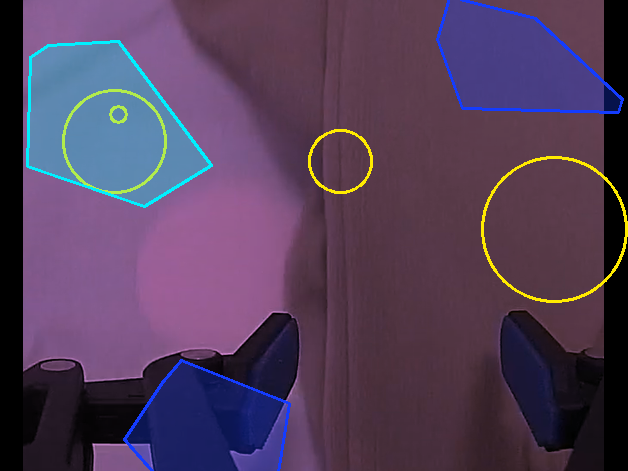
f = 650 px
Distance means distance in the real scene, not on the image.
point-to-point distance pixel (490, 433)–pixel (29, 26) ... 27.7 cm
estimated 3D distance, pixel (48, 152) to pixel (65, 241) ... 4.3 cm
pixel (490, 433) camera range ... 18.3 cm
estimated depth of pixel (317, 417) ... 21.2 cm
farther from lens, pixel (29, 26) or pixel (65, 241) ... Pixel (29, 26)
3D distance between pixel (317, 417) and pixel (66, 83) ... 18.3 cm
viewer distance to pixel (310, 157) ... 25.9 cm
